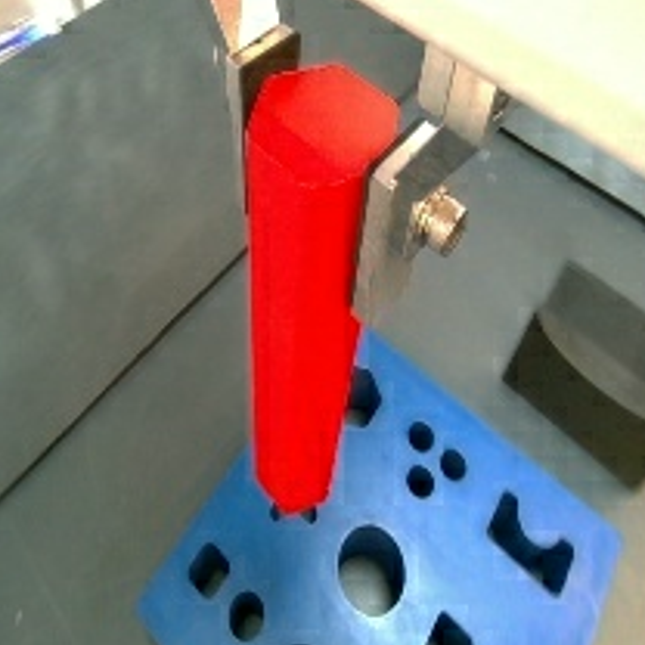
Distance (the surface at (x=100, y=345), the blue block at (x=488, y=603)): 33.6 cm.
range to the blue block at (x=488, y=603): 31.0 cm.
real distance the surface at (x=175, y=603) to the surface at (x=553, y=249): 44.3 cm.
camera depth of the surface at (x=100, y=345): 41.1 cm.
